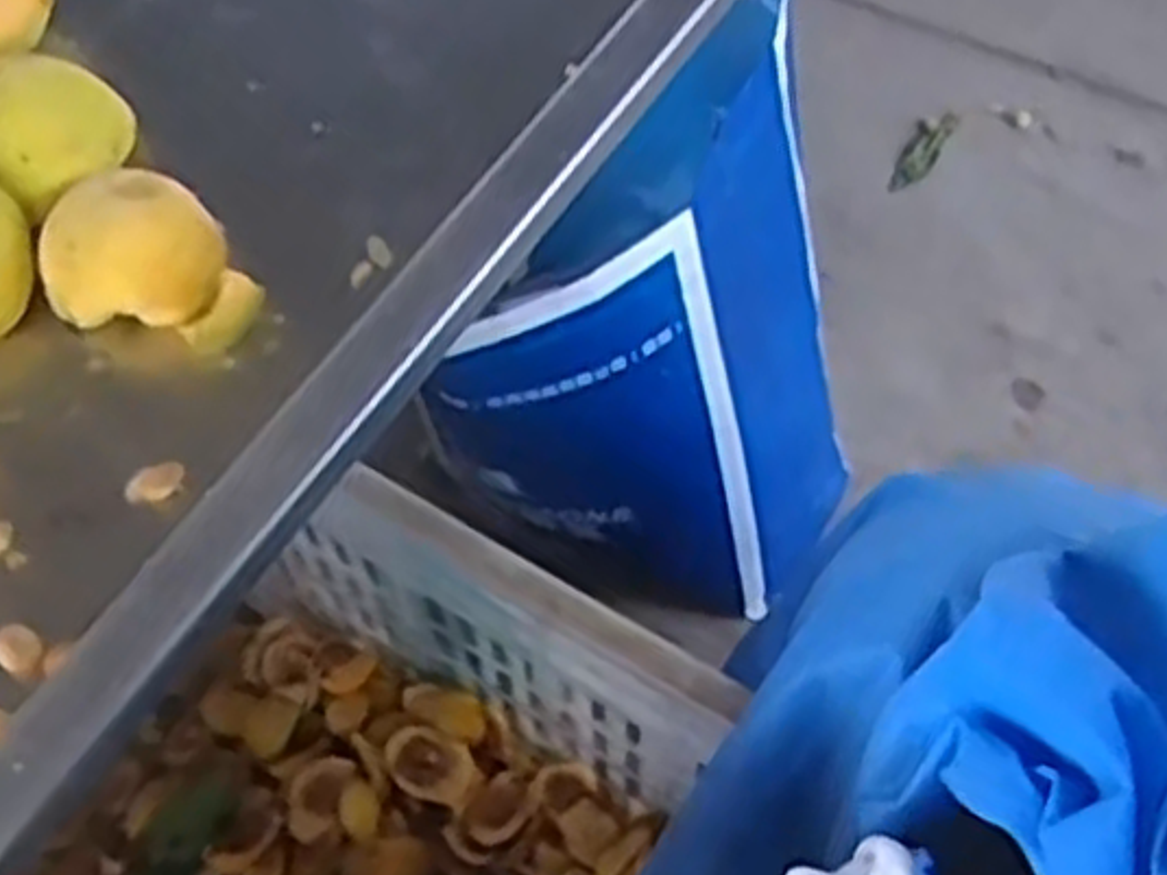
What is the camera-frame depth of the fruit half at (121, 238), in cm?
47.5
